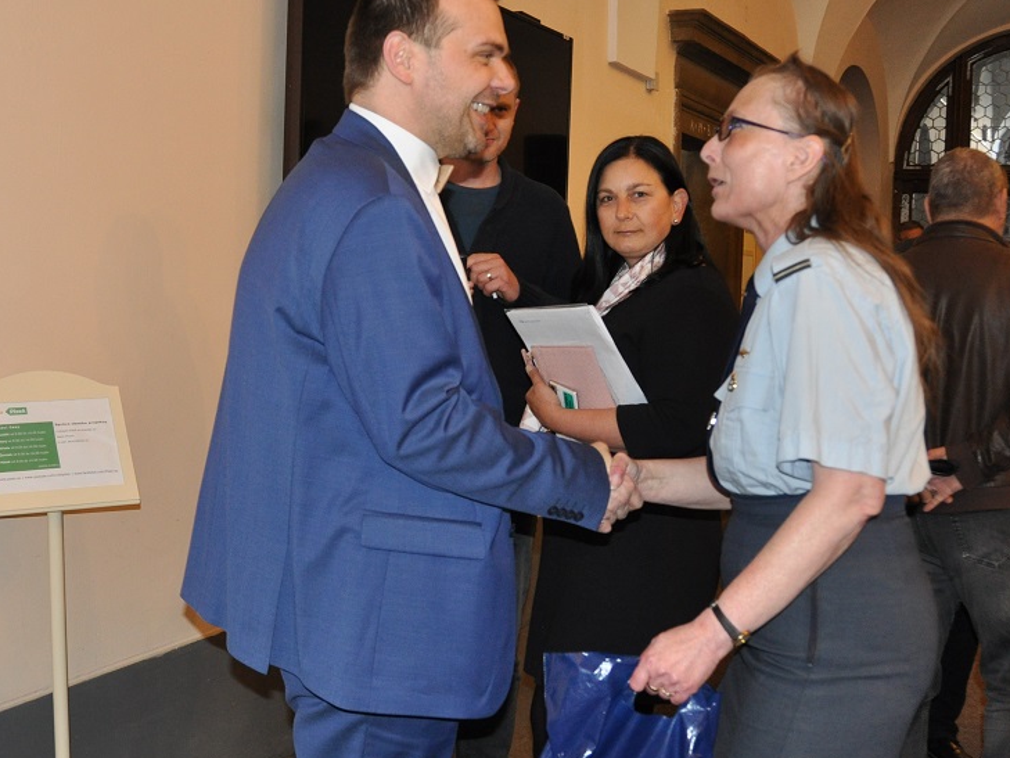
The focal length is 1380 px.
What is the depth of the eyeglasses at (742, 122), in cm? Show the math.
Edge pixels: (715, 138), (804, 135)
True size ≈ 12.4 cm
Size in pixels = √((804 − 715)² + (138 − 135)²) = 89 px
Depth = focal length × true size ÷ size in pixels = 1380 × 12.4 ÷ 89 = 192.3 cm
